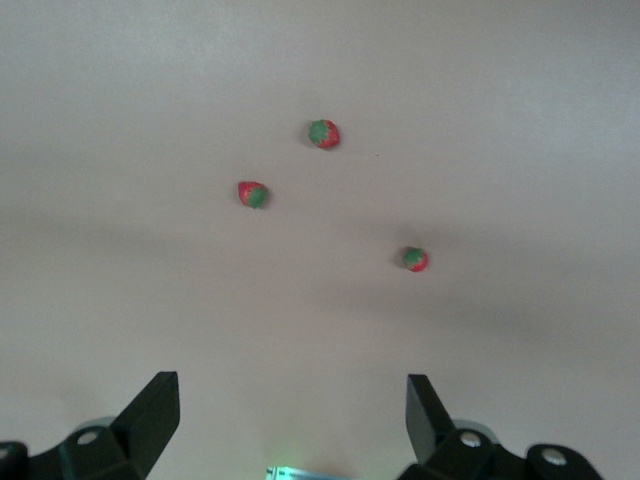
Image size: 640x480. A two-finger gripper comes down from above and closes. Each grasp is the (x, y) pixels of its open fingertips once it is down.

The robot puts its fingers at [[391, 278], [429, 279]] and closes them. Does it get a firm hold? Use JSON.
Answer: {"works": false, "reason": "misses"}

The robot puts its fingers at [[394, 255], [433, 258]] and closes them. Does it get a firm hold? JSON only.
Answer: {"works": true}

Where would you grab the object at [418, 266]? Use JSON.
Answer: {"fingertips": [[396, 266], [430, 246]]}

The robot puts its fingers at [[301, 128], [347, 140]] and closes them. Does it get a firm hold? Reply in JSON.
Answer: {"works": true}

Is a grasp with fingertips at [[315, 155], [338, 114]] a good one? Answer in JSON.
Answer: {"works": true}

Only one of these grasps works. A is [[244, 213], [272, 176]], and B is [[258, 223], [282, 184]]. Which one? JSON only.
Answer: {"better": "A", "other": "slips"}

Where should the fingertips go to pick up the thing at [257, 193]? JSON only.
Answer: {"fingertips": [[234, 176], [268, 207]]}

